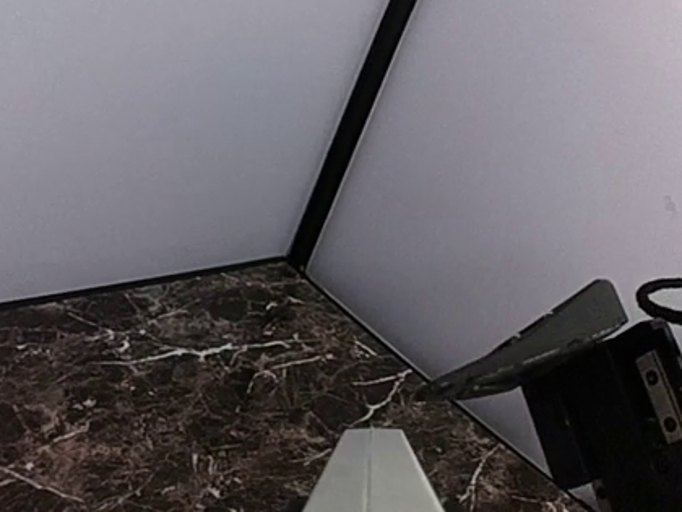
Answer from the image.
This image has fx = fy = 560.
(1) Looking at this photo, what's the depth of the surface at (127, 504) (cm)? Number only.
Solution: 46.1
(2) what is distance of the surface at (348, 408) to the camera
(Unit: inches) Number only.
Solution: 27.6
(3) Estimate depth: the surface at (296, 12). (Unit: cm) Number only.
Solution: 71.6
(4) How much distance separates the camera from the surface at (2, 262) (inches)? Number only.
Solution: 23.6
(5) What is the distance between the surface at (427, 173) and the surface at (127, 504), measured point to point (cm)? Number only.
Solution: 63.2
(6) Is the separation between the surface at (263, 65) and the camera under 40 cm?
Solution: no
